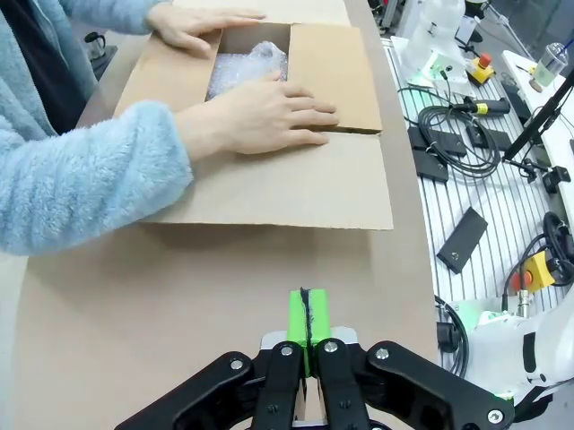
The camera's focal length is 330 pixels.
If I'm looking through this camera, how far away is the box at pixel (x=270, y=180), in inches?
around 14.0 in

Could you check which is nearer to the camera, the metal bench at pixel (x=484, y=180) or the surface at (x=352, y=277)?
the surface at (x=352, y=277)

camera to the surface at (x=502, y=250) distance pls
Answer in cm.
around 60.6 cm

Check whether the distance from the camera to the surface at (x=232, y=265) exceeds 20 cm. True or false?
true

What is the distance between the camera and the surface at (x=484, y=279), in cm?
around 57.3 cm

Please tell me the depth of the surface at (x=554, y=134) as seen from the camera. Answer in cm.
around 70.4 cm

